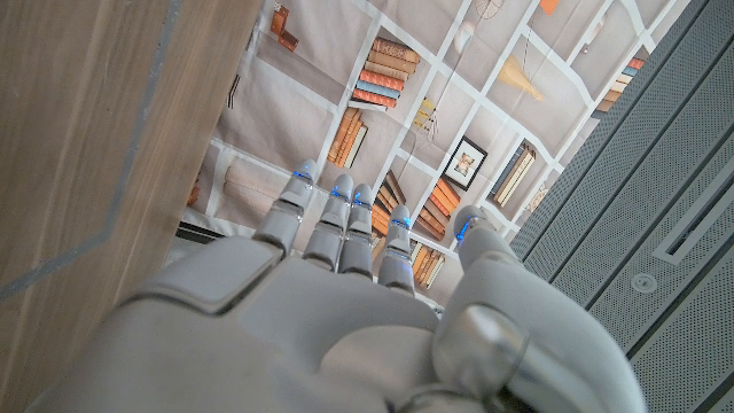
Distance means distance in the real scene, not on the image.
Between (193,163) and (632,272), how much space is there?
62.25 inches

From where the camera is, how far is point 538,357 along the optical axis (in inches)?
1.96

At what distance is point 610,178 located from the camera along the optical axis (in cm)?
128.7

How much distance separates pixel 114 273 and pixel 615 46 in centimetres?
113.3

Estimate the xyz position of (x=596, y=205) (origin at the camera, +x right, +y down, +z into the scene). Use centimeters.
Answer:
(114.2, -4.5, 129.0)

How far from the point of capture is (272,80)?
536mm

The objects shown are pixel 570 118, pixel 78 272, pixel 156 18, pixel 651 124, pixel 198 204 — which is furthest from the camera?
pixel 651 124

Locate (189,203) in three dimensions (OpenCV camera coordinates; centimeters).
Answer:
(-42.4, -2.6, 59.5)

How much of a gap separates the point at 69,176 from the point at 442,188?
2.190 ft

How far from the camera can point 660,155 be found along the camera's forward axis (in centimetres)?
114.4

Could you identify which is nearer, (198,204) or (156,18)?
(156,18)

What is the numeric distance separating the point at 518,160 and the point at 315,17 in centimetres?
60.2

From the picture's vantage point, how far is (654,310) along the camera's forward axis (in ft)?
3.176

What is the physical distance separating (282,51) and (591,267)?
1.499 meters

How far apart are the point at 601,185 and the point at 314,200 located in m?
1.485

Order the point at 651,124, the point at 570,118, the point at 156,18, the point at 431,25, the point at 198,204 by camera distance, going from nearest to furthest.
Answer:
the point at 156,18 → the point at 431,25 → the point at 198,204 → the point at 570,118 → the point at 651,124

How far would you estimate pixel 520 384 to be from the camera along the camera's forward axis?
0.050m

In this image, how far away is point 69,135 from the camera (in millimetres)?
215

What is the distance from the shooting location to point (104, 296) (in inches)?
15.58

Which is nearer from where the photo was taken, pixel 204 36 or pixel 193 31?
pixel 193 31

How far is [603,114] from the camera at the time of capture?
0.702m

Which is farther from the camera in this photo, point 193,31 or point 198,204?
point 198,204

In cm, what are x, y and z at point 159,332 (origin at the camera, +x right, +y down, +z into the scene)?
(-4.2, 2.1, 5.1)
